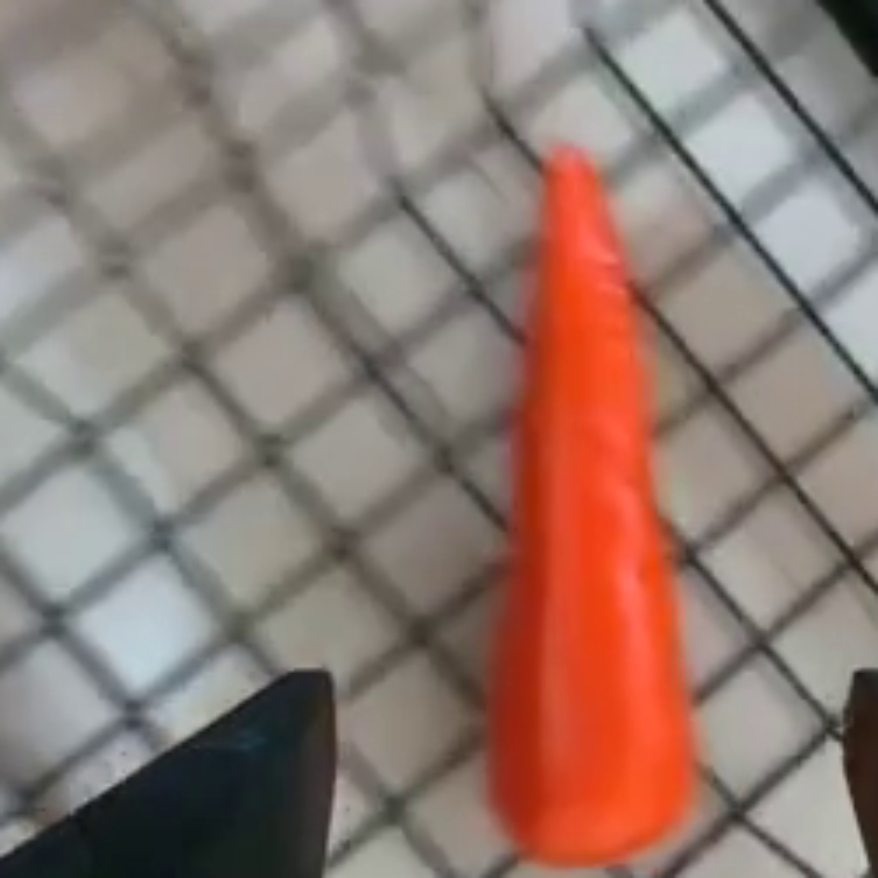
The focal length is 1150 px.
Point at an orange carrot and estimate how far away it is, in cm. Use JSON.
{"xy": [582, 543], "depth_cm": 21.9}
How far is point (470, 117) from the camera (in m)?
0.254
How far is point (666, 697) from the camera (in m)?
0.217
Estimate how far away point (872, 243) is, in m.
0.263
